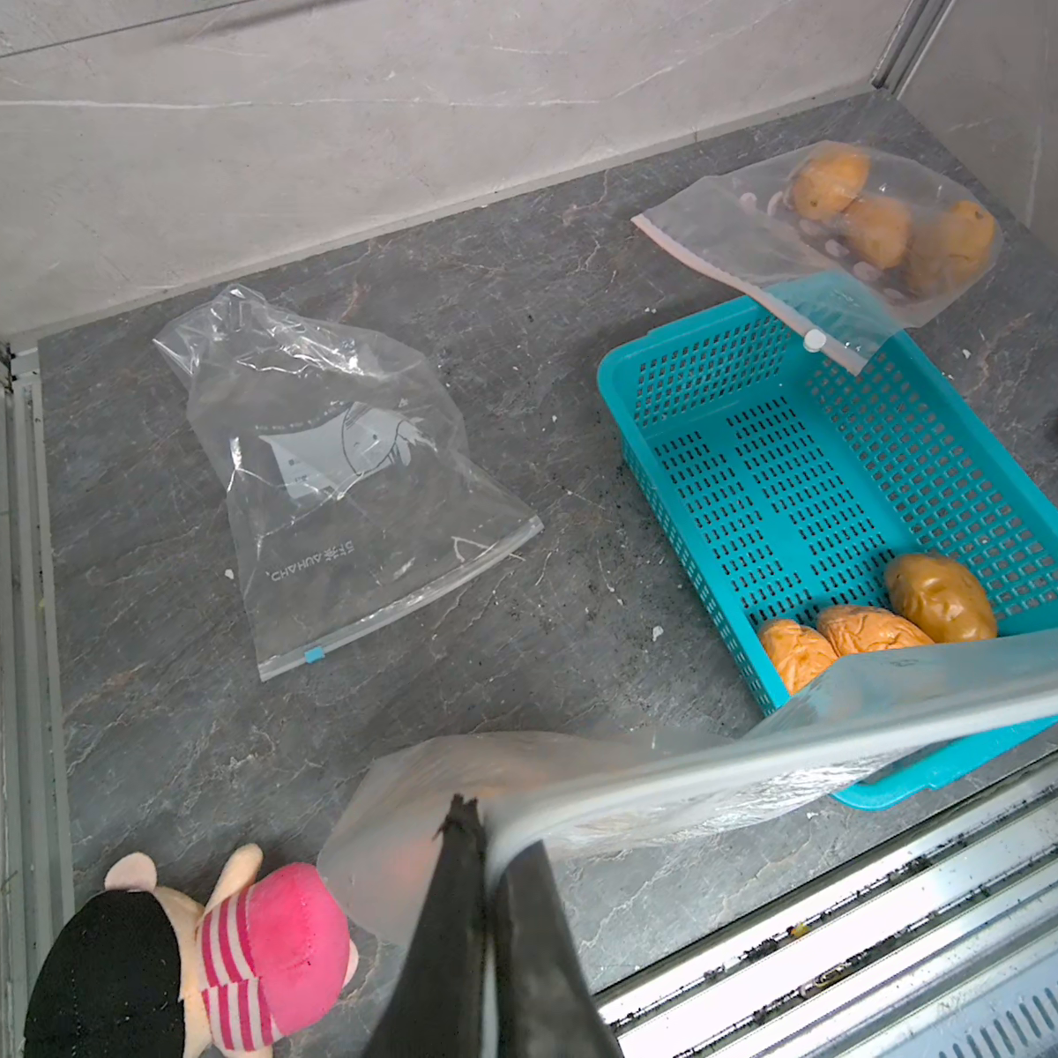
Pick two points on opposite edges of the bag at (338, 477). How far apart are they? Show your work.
True size ≈ 32.2 cm
Opposite edges: (240, 285), (407, 613)
Apparent size = sqrt((407 - 240)^2 + (613 - 285)^2) = 368 px
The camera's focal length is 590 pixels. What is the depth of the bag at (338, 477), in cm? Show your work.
Distance = focal length * true size / apparent size = 590 * 32.2 / 368 = 51.6 cm
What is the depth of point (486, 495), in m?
0.547
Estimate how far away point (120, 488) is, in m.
0.564
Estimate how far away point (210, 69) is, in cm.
53.1
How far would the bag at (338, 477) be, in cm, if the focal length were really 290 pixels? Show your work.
Distance = focal length * true size / apparent size = 290 * 32.2 / 368 = 25.4 cm
